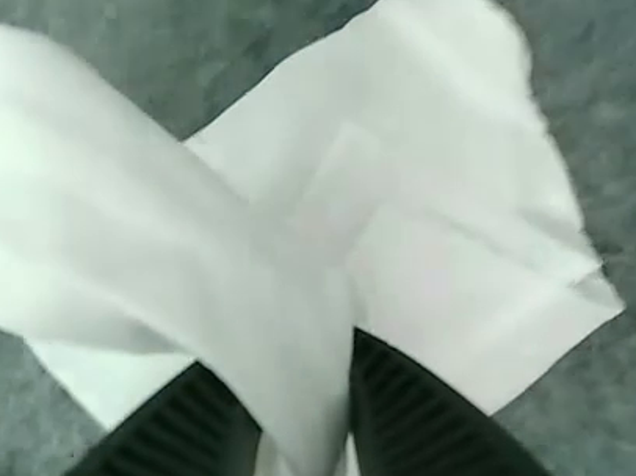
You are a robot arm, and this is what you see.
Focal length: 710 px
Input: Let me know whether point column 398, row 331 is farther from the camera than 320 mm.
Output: No.
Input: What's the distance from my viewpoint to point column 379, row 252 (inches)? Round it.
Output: It's about 9 in away.
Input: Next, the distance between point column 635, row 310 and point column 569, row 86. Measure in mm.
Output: Somewhere around 82 mm.
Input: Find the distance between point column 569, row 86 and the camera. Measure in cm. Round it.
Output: The camera is 25 cm from point column 569, row 86.
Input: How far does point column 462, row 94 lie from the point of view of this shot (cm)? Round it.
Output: 25 cm or so.
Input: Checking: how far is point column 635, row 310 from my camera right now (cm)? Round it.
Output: About 24 cm.
